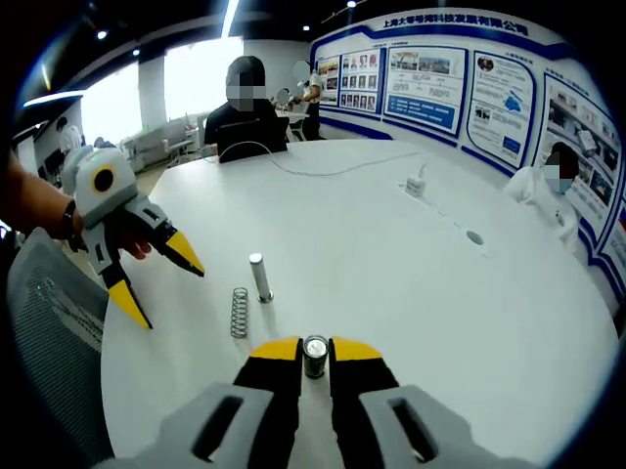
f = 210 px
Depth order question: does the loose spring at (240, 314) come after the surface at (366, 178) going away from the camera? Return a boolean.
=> False
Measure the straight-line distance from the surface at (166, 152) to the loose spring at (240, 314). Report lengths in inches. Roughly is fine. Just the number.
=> 162
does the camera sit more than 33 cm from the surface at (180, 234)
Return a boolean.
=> False
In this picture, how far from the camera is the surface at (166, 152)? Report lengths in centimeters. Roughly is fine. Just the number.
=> 280
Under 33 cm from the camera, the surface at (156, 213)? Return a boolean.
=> True
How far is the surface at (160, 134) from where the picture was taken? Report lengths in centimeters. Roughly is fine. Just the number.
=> 290
